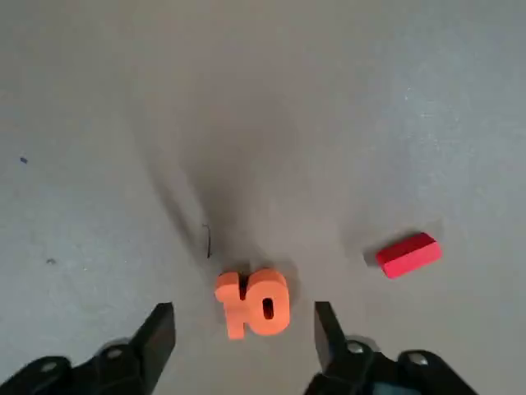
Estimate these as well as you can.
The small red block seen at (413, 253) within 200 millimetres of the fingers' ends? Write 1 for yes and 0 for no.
1
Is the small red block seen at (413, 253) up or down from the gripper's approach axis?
up
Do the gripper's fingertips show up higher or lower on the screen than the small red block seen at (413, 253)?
lower
